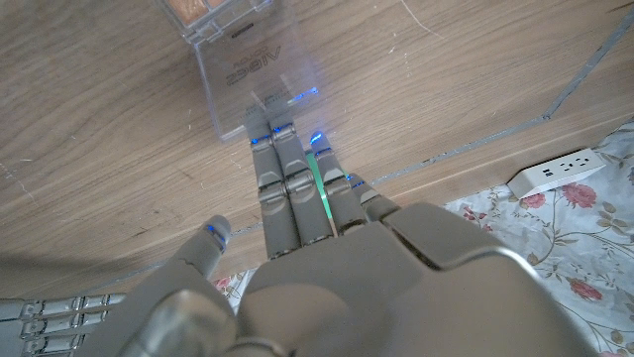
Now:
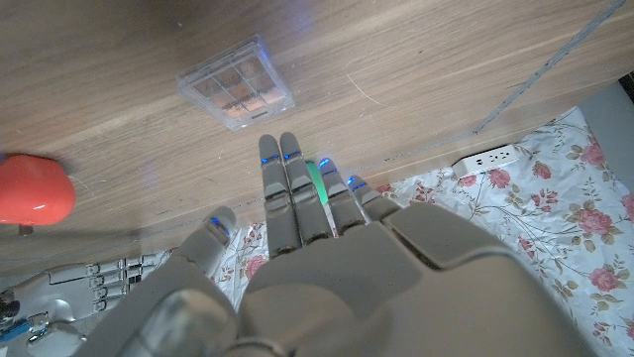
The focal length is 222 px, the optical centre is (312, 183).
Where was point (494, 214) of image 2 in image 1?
[586, 244]
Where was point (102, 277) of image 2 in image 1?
[45, 321]
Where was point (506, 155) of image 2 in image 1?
[585, 161]
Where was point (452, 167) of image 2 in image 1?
[507, 184]
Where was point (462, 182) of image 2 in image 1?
[525, 203]
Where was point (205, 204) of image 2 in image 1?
[192, 224]
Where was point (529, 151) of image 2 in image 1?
[616, 156]
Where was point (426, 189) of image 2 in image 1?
[477, 215]
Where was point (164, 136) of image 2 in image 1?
[88, 59]
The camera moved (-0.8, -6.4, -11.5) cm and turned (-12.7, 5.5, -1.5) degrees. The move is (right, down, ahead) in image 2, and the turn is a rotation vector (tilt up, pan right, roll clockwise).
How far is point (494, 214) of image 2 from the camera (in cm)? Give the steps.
In image 1: (586, 244)
Lens distortion: small
With the camera's turn undone = (586, 244) rotated by (12.7, -5.5, 1.5) degrees = (529, 196)
Disparity in x = 529 - 494 = 35 px
Pixels from centre = 529 - 312 = 217 px
Depth = (focal length · move right - pixels from centre · move ahead) / disparity = (222 · (-0.8) - 217 · (-11.5)) / 35 = (-177.6 - (-2495.5)) / 35 = 2317.9 / 35 = 66.2 cm
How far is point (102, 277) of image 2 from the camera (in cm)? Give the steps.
In image 1: (45, 321)
Lens distortion: small, but non-square pixels can throw off triangulation
Estimated depth ≈ 41.3 cm
